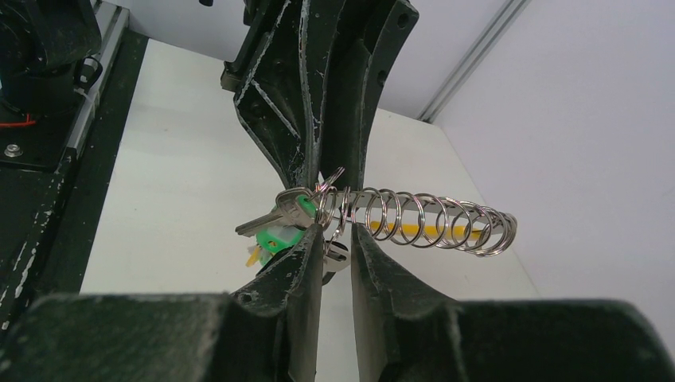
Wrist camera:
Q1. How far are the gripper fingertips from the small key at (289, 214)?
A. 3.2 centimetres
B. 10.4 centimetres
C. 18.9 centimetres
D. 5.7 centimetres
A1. A. 3.2 centimetres

